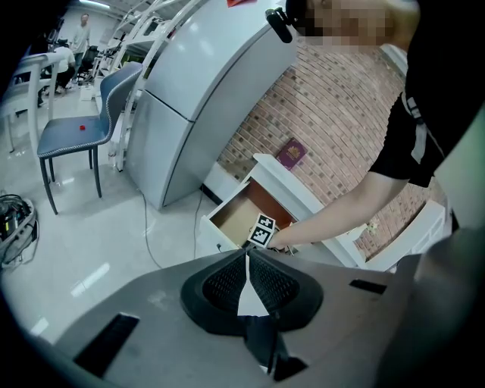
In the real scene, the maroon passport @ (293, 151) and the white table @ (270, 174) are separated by 55.0 centimetres, point to point.
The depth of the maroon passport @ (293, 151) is 82.0 centimetres.
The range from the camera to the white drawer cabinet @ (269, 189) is 47.2 centimetres.
